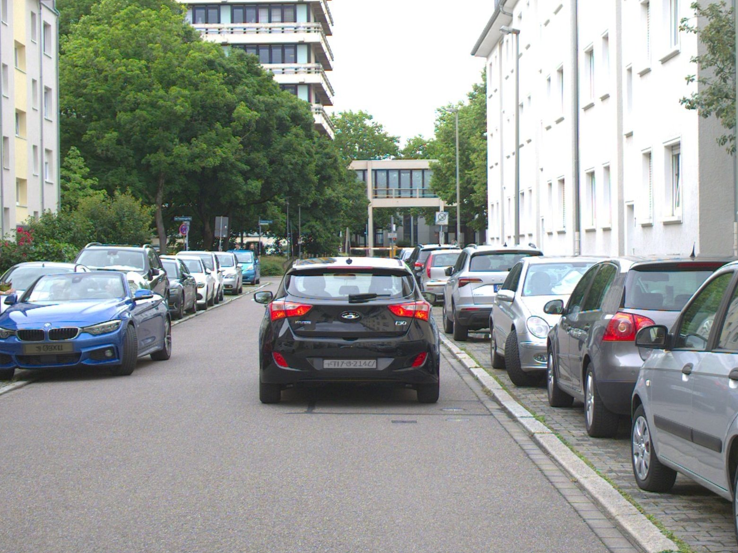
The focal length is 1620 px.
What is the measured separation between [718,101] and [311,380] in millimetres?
12677

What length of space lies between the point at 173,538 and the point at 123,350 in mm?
11780

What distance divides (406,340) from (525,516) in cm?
585

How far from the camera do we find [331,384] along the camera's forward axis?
15149 millimetres

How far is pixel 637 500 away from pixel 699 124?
2009cm

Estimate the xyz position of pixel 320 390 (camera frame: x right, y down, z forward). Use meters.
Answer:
(-0.47, 1.10, 15.71)

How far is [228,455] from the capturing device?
39.3ft

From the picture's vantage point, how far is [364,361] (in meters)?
15.1

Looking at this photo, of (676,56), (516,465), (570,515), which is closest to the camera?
(570,515)

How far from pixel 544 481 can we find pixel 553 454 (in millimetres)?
1588

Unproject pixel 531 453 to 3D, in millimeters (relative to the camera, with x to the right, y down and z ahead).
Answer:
(1226, 1333, 12233)

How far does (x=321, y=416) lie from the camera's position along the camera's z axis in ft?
48.7

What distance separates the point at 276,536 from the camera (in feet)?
28.3

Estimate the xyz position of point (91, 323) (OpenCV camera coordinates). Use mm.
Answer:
(-3420, 578, 20062)

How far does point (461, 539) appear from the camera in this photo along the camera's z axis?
8.56 metres

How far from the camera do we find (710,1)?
27918mm

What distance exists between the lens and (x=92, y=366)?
65.9 ft

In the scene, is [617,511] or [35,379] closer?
[617,511]

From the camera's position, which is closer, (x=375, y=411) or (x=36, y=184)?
(x=375, y=411)

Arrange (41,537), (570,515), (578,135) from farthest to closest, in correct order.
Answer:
(578,135)
(570,515)
(41,537)

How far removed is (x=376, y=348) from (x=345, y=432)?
5.45 feet

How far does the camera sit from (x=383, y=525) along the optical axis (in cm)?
911

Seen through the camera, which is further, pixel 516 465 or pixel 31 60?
pixel 31 60
